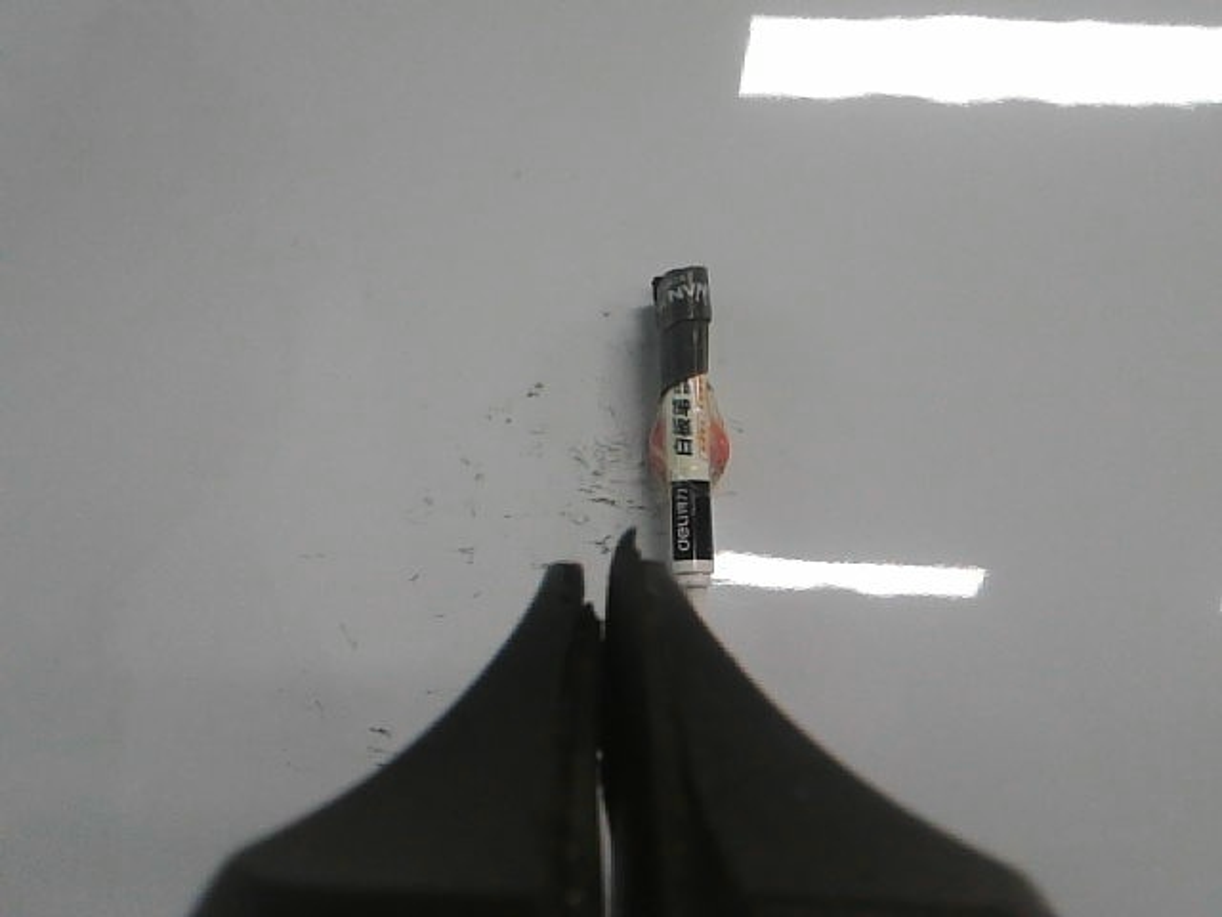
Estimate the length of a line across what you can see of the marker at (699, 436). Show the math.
True size ≈ 2.7 cm
Edge pixels: (652, 436), (726, 436)
Size in pixels = 726 - 652 = 74 px
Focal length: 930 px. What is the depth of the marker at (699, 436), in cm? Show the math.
Depth = focal length * true size / size in pixels = 930 * 2.7 / 74 = 33.9 cm
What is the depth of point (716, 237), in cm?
37.6
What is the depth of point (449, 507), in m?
0.351
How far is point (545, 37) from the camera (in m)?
0.396
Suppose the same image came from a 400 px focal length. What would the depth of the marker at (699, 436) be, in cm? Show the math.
Depth = focal length * true size / size in pixels = 400 * 2.7 / 74 = 14.6 cm
